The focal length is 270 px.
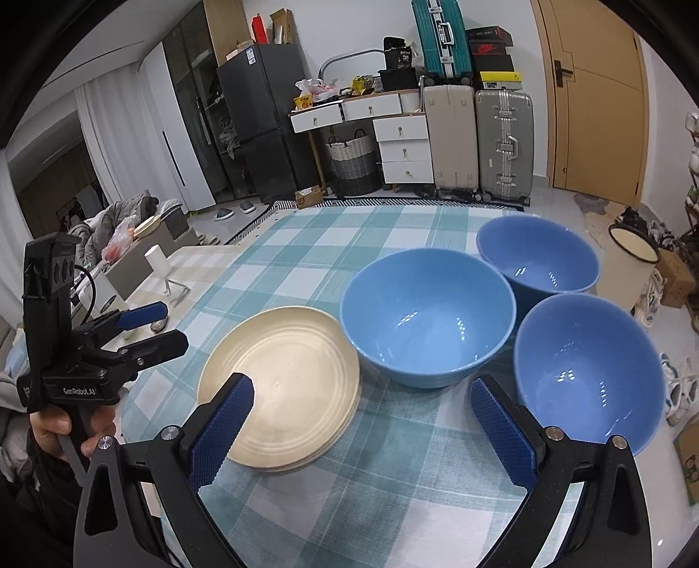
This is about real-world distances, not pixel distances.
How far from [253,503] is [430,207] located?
682mm

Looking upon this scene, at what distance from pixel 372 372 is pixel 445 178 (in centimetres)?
180.0

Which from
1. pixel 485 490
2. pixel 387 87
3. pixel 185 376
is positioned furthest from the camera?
pixel 387 87

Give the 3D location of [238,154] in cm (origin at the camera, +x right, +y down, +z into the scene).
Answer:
(-134.9, -159.3, 236.8)

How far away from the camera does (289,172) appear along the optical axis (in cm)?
219.5

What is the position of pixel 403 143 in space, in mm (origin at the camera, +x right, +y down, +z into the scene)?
(292, -1129, 1669)

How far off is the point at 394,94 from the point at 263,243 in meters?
1.531

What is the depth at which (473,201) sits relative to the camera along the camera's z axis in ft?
5.543

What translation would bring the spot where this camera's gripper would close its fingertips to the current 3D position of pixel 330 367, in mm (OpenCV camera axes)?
(-41, 47, 200)

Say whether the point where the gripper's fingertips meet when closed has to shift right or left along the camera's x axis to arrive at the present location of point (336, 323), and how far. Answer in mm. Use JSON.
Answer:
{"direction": "left", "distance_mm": 35}

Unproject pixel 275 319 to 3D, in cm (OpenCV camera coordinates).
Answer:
(-12.6, 2.6, 37.1)

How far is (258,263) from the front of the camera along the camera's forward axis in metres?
0.593

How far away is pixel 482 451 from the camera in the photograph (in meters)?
0.226

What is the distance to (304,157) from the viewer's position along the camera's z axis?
7.099 ft

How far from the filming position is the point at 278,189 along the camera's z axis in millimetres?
2379

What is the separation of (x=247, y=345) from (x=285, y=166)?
228.9 cm

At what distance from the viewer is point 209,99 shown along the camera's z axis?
6.376ft

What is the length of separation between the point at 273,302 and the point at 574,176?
2.599m

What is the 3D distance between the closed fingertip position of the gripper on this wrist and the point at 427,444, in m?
0.177

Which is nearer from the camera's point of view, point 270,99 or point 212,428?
point 212,428

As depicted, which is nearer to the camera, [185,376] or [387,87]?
[185,376]

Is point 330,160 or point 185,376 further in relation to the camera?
point 330,160

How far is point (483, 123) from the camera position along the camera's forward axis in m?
1.311

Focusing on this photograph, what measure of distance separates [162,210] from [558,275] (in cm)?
224.3

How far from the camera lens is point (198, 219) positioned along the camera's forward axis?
9.729 ft

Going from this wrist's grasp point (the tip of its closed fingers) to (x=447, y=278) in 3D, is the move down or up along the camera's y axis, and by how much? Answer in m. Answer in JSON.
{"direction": "up", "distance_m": 0.065}

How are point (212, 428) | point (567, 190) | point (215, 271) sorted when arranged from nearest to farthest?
point (212, 428) < point (215, 271) < point (567, 190)
